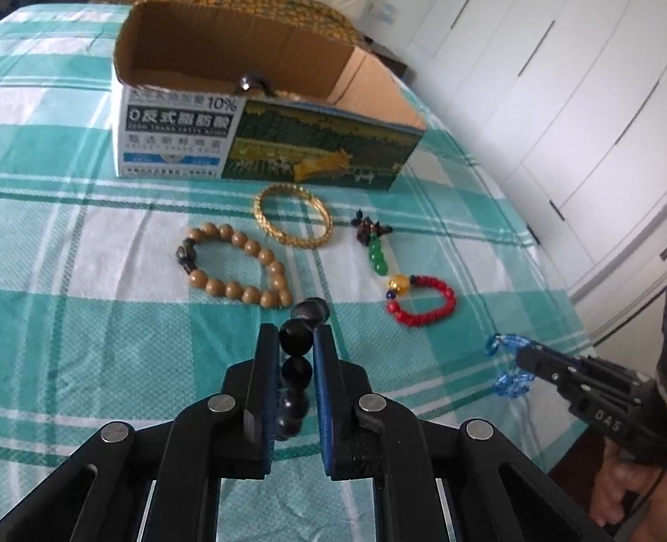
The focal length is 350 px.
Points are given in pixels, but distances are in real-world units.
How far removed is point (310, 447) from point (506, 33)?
2622mm

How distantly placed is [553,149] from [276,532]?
7.161ft

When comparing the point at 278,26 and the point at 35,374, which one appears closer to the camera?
the point at 35,374

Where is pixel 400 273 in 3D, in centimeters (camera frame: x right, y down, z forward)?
(5.9, 0.3, 30.4)

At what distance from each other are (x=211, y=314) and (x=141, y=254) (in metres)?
0.062

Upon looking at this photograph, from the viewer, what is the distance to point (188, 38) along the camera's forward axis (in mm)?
309

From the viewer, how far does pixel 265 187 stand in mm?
292

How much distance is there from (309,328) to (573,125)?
2146 millimetres

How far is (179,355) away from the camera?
0.176 meters

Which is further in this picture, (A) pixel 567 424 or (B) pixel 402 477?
(A) pixel 567 424

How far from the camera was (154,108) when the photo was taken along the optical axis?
192mm

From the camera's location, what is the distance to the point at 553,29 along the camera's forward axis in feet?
4.799

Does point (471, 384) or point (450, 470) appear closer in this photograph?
point (450, 470)

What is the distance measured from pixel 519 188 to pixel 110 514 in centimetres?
228.0

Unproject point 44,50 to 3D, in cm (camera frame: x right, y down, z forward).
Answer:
(-37.6, -29.2, 27.2)

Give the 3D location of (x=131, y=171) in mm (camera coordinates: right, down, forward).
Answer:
(-153, -75, 226)

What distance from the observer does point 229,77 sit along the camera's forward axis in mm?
376

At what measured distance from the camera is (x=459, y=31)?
2.109m

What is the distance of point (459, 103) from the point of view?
7.346ft

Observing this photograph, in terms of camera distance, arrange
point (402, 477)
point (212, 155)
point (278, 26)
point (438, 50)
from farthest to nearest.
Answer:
1. point (438, 50)
2. point (278, 26)
3. point (212, 155)
4. point (402, 477)

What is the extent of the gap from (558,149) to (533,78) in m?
0.485

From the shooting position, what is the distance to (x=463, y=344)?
28.6 cm

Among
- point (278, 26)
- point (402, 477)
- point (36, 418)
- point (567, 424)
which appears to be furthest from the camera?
point (278, 26)
